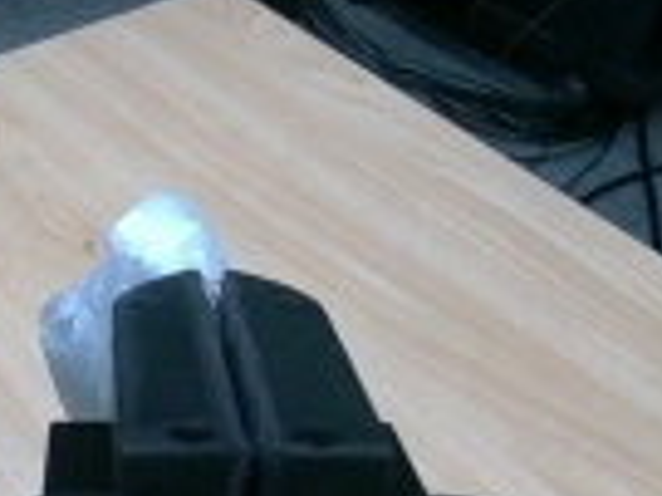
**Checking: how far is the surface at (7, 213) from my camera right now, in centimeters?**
Looks like 43.3 centimeters.

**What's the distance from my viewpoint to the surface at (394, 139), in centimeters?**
I'd estimate 52.8 centimeters.

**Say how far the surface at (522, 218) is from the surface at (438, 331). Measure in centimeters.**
Somewhere around 9.0 centimeters.

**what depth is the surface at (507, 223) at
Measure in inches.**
19.5 inches from the camera.

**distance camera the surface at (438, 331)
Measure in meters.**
Depth: 0.433 meters.

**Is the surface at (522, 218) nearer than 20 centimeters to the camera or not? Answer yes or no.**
No.

